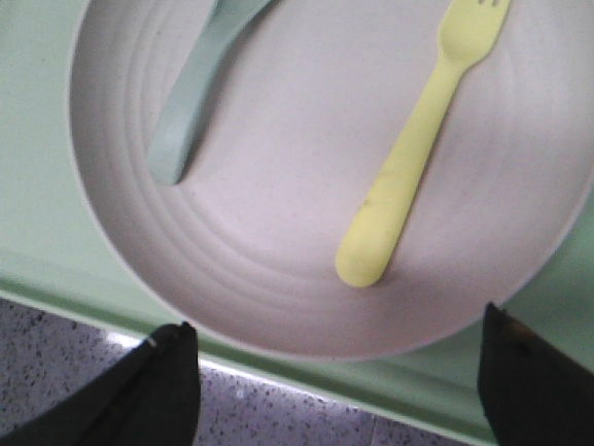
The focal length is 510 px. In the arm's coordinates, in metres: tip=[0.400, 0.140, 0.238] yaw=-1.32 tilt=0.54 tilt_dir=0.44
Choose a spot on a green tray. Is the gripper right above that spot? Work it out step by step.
Green tray: at (591, 302)
Spot straight below the gripper: (362, 335)
Error right in the image ~ 0.097 m
Error up in the image ~ 0.011 m
Image right, in the arm's axes = (cos(yaw), sin(yaw)) = (cos(-1.32), sin(-1.32)) = (0.248, -0.969)
Image up, in the arm's axes = (-sin(yaw), cos(yaw)) = (0.969, 0.248)
Move = error right * image right + error up * image up = 0.097 * (0.248, -0.969) + 0.011 * (0.969, 0.248) = (0.035, -0.091) m
Target = tip + move = (0.400, 0.140) + (0.035, -0.091) = (0.435, 0.049) m
Length of the move = sqrt(0.035**2 + (-0.091)**2) = 0.097 m
Lined up (within 0.02 m)? 0.097 >= 0.02, so no
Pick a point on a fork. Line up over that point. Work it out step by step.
Fork: at (469, 27)
Spot straight below the gripper: (362, 335)
Error right in the image ~ 0.053 m
Error up in the image ~ 0.137 m
Image right, in the arm's axes = (cos(yaw), sin(yaw)) = (cos(-1.32), sin(-1.32)) = (0.248, -0.969)
Image up, in the arm's axes = (-sin(yaw), cos(yaw)) = (0.969, 0.248)
Move = error right * image right + error up * image up = 0.053 * (0.248, -0.969) + 0.137 * (0.969, 0.248) = (0.146, -0.017) m
Target = tip + move = (0.400, 0.140) + (0.146, -0.017) = (0.546, 0.123) m
Length of the move = sqrt(0.146**2 + (-0.017)**2) = 0.147 m
Already lined up (within 0.02 m)? 0.147 >= 0.02, so no
